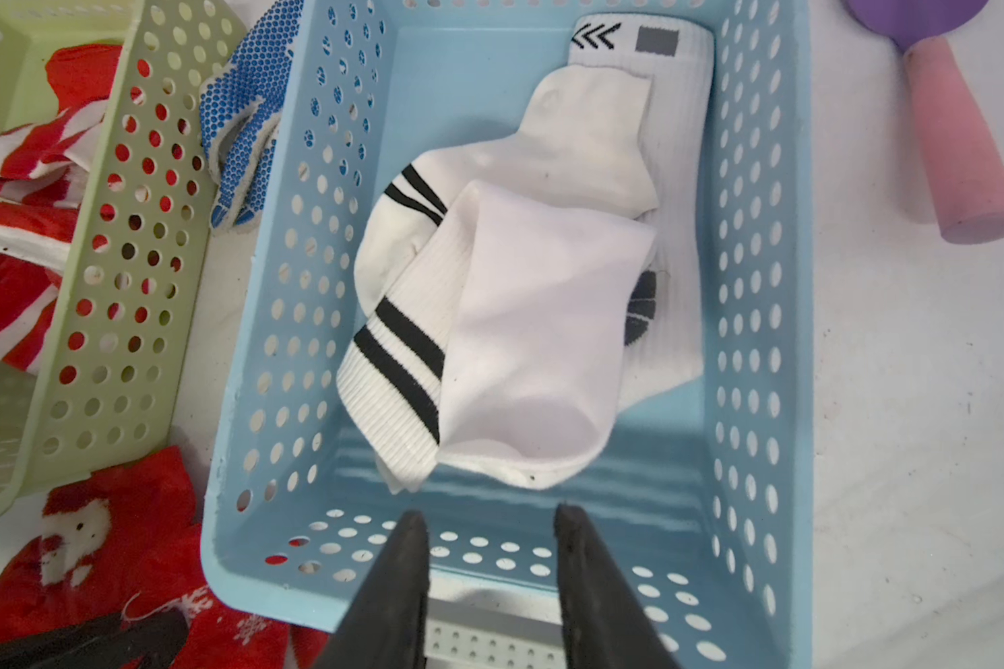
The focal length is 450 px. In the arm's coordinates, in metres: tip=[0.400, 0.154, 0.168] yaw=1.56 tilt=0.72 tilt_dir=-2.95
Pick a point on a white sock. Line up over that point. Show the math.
White sock: pixel (664, 50)
Spot straight below the gripper: (522, 479)
Error right in the picture ≈ 0.073 m
Error up in the picture ≈ 0.198 m
Picture right, in the arm's axes = (cos(yaw), sin(yaw)) = (cos(1.56), sin(1.56)) = (0.011, 1.000)
Picture up, in the arm's axes = (-sin(yaw), cos(yaw)) = (-1.000, 0.011)
Move = error right · picture right + error up · picture up = 0.073 · (0.011, 1.000) + 0.198 · (-1.000, 0.011) = (-0.197, 0.075) m
Target = tip + move = (0.400, 0.154) + (-0.197, 0.075) = (0.203, 0.229) m
Distance to move = √((-0.197)² + 0.075²) = 0.211 m
Lined up before the move (within 0.02 m)? 0.211 ≥ 0.02, so no
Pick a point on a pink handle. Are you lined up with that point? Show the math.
Pink handle: pixel (978, 209)
Spot straight below the gripper: (522, 479)
Error right in the picture ≈ 0.190 m
Error up in the picture ≈ 0.100 m
Picture right, in the arm's axes = (cos(yaw), sin(yaw)) = (cos(1.56), sin(1.56)) = (0.011, 1.000)
Picture up, in the arm's axes = (-sin(yaw), cos(yaw)) = (-1.000, 0.011)
Move = error right · picture right + error up · picture up = 0.190 · (0.011, 1.000) + 0.100 · (-1.000, 0.011) = (-0.098, 0.191) m
Target = tip + move = (0.400, 0.154) + (-0.098, 0.191) = (0.302, 0.345) m
Distance to move = √((-0.098)² + 0.191²) = 0.215 m
Lined up (within 0.02 m)? 0.215 ≥ 0.02, so no
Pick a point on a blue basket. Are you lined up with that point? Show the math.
Blue basket: pixel (435, 27)
Spot straight below the gripper: (522, 479)
Error right in the picture ≈ -0.060 m
Error up in the picture ≈ 0.235 m
Picture right, in the arm's axes = (cos(yaw), sin(yaw)) = (cos(1.56), sin(1.56)) = (0.011, 1.000)
Picture up, in the arm's axes = (-sin(yaw), cos(yaw)) = (-1.000, 0.011)
Move = error right · picture right + error up · picture up = -0.060 · (0.011, 1.000) + 0.235 · (-1.000, 0.011) = (-0.236, -0.057) m
Target = tip + move = (0.400, 0.154) + (-0.236, -0.057) = (0.164, 0.097) m
Distance to move = √((-0.236)² + (-0.057)²) = 0.243 m
Lined up (within 0.02 m)? 0.243 ≥ 0.02, so no
